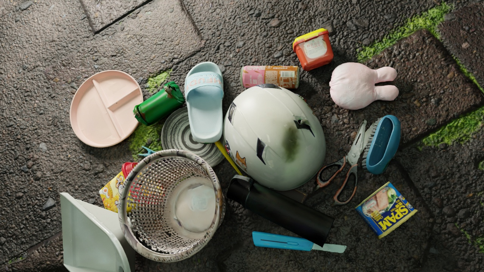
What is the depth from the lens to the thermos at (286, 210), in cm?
77.6
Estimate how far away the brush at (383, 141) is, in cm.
78.5
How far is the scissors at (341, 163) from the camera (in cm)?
82.5
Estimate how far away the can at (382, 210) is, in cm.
76.4
